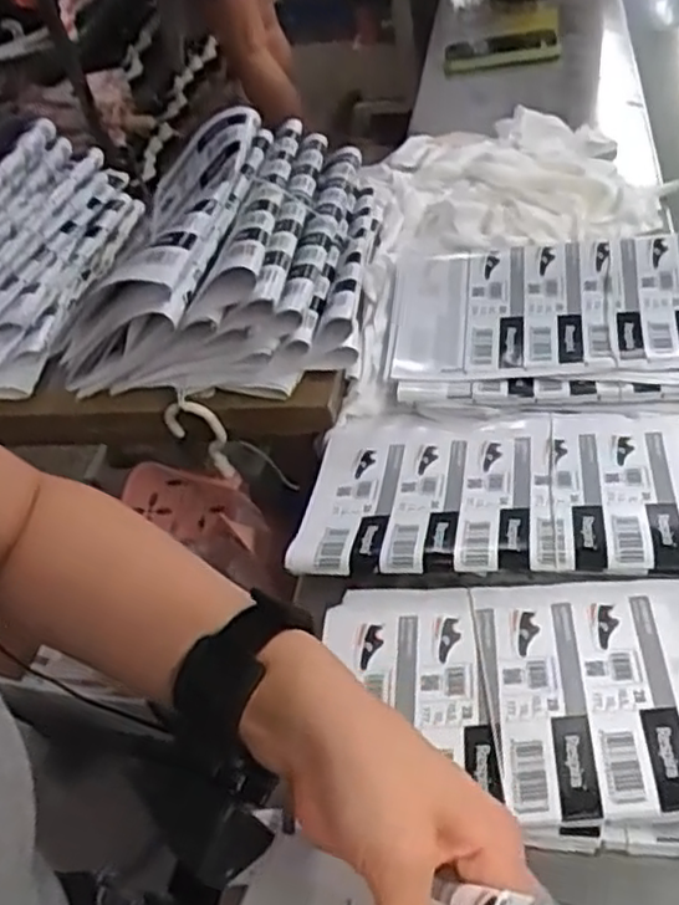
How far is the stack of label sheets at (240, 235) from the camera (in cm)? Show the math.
Edges: (63, 343), (355, 343)
True span ≈ 23.0 cm
Apparent span = 355 - 63 = 292 px
Focal length ≈ 840 px
Depth = focal length · true span / apparent span = 840 · 23.0 / 292 = 66.2 cm
